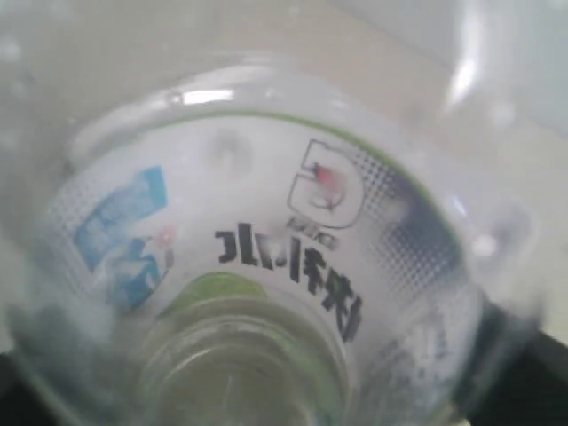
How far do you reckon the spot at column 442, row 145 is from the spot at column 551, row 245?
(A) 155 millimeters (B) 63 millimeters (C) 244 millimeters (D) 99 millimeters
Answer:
D
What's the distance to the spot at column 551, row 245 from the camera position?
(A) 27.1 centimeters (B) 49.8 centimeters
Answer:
A
